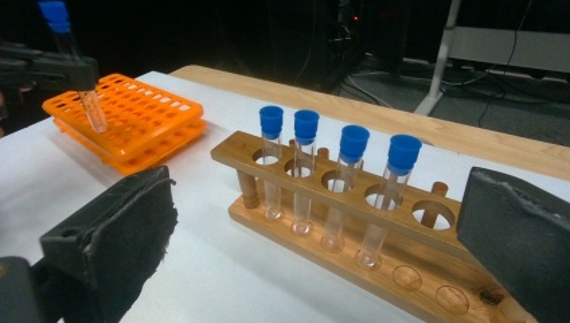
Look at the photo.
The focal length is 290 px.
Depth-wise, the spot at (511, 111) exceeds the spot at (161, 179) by 1.410 metres.
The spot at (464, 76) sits 1.807 metres from the camera.
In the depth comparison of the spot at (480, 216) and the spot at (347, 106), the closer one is the spot at (480, 216).
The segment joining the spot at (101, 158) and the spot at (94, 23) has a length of 1.001 metres.
